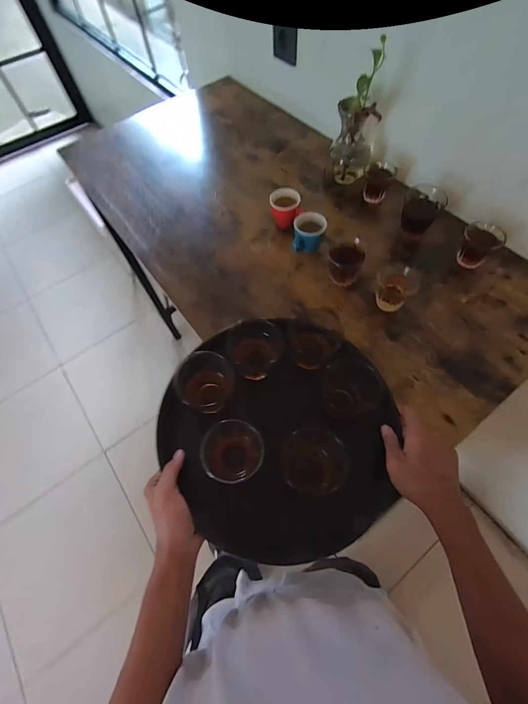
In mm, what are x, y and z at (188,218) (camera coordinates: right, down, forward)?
(-177, -311, 742)

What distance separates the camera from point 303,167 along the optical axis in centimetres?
79.8

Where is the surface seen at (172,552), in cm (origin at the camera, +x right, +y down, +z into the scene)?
(-10.6, 23.4, 37.0)

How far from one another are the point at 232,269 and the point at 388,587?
1089 millimetres

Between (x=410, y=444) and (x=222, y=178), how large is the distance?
73.6 centimetres

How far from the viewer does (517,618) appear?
1.067 feet

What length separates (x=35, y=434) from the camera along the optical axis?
1633 millimetres

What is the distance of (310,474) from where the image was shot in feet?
1.48

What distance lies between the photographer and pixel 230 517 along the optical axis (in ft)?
1.42

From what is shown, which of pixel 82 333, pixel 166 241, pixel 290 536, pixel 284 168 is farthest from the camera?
pixel 82 333

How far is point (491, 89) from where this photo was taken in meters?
0.55

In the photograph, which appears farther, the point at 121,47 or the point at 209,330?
the point at 121,47

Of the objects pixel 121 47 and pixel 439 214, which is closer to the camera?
pixel 439 214

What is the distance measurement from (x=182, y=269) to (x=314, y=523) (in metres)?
0.52

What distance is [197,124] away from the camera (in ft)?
4.00

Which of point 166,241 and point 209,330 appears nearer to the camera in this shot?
point 209,330

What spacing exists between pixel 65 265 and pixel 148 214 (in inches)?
65.53

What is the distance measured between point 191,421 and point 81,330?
1.91 m

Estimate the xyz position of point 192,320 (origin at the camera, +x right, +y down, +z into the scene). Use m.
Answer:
(-0.130, -0.057, 0.579)

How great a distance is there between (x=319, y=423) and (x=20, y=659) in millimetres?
1674

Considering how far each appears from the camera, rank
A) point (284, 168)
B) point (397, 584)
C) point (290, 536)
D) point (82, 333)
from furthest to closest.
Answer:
point (82, 333) → point (397, 584) → point (284, 168) → point (290, 536)

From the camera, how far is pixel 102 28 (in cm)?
184.0

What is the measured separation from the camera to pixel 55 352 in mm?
1929
